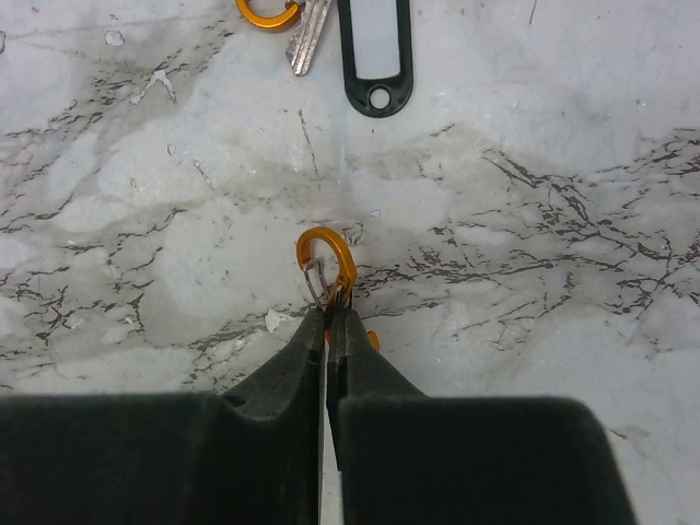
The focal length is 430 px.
**Question:** How far ahead along the tool axis is the orange carabiner at pixel (280, 22) from the TCP (cm)? A rough figure will do. Digits only.
**Answer:** 6

**Question:** Looking at the image, is the orange carabiner at pixel (280, 22) situated on the gripper's left or right?
**Answer:** left

